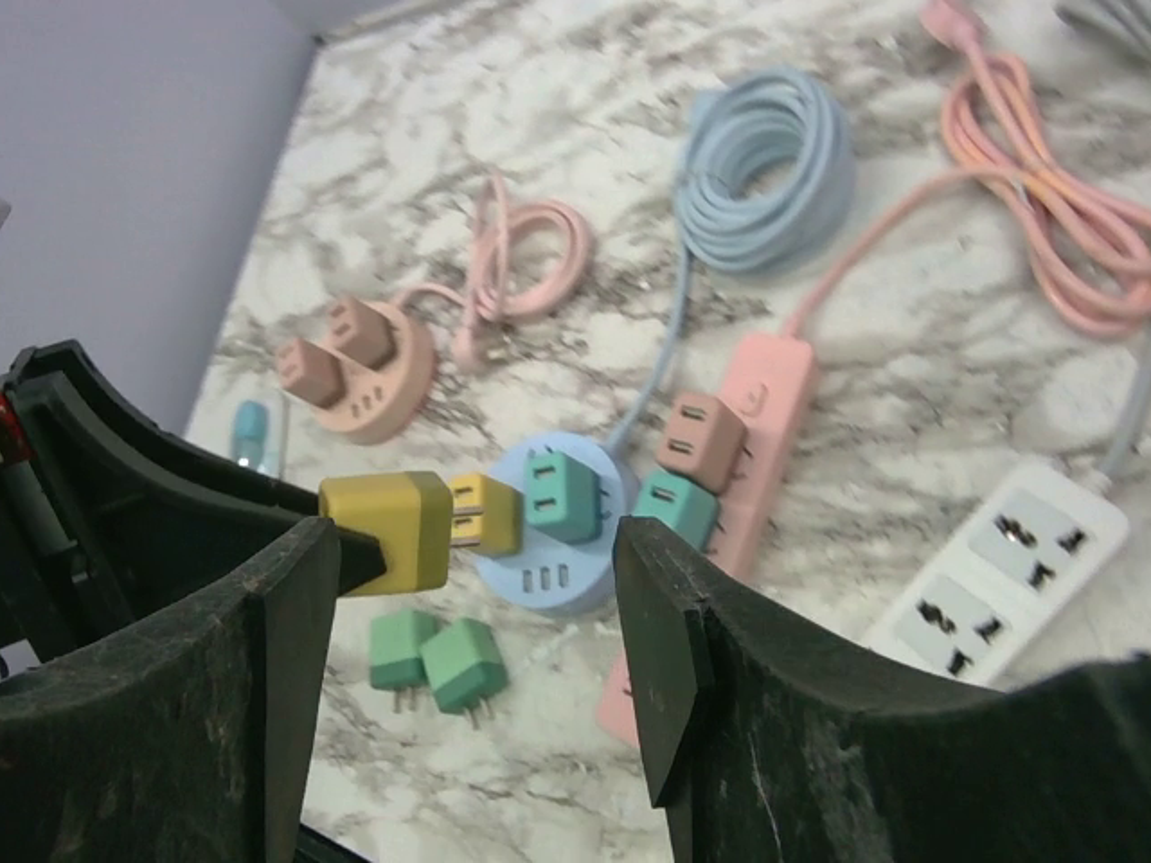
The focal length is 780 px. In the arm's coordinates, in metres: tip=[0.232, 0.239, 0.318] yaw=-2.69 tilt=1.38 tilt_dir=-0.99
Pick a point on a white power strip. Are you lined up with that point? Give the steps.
White power strip: at (1026, 552)
Spot straight below the gripper: (848, 702)
Gap right in the picture ≈ 0.089 m
Gap up in the picture ≈ 0.049 m
Picture right, in the arm's axes = (cos(yaw), sin(yaw)) = (cos(-2.69), sin(-2.69)) = (-0.900, -0.436)
Picture up, in the arm's axes = (-sin(yaw), cos(yaw)) = (0.436, -0.900)
Move = gap right · picture right + gap up · picture up = 0.089 · (-0.900, -0.436) + 0.049 · (0.436, -0.900) = (-0.059, -0.083) m
New position = tip + move = (0.232, 0.239) + (-0.059, -0.083) = (0.173, 0.156) m
Distance to move = √((-0.059)² + (-0.083)²) = 0.102 m
Lined up (within 0.02 m)? 0.102 ≥ 0.02, so no
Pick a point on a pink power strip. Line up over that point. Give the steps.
Pink power strip: at (770, 373)
Spot straight below the gripper: (848, 702)
Gap right in the picture ≈ 0.000 m
Gap up in the picture ≈ 0.165 m
Picture right, in the arm's axes = (cos(yaw), sin(yaw)) = (cos(-2.69), sin(-2.69)) = (-0.900, -0.436)
Picture up, in the arm's axes = (-sin(yaw), cos(yaw)) = (0.436, -0.900)
Move = gap right · picture right + gap up · picture up = 0.000 · (-0.900, -0.436) + 0.165 · (0.436, -0.900) = (0.072, -0.149) m
New position = tip + move = (0.232, 0.239) + (0.072, -0.149) = (0.304, 0.090) m
Distance to move = √(0.072² + (-0.149)²) = 0.165 m
Lined up already (within 0.02 m)? 0.165 ≥ 0.02, so no
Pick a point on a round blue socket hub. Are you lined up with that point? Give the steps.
Round blue socket hub: at (554, 579)
Spot straight below the gripper: (848, 702)
Gap right in the picture ≈ -0.140 m
Gap up in the picture ≈ 0.076 m
Picture right, in the arm's axes = (cos(yaw), sin(yaw)) = (cos(-2.69), sin(-2.69)) = (-0.900, -0.436)
Picture up, in the arm's axes = (-sin(yaw), cos(yaw)) = (0.436, -0.900)
Move = gap right · picture right + gap up · picture up = -0.140 · (-0.900, -0.436) + 0.076 · (0.436, -0.900) = (0.159, -0.007) m
New position = tip + move = (0.232, 0.239) + (0.159, -0.007) = (0.391, 0.232) m
Distance to move = √(0.159² + (-0.007)²) = 0.159 m
Lined up (within 0.02 m)? 0.159 ≥ 0.02, so no
